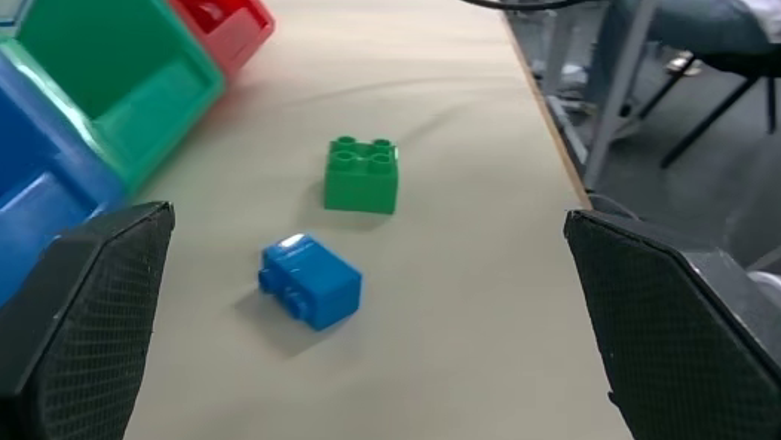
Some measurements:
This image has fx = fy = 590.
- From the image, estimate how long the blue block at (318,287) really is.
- 1.5 inches.
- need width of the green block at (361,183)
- 1.2 inches.
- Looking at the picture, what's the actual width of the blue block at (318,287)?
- 1.0 inches.
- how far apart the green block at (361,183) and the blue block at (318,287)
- 3.0 inches.
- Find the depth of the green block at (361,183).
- 10.1 inches.
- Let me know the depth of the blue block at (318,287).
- 7.6 inches.
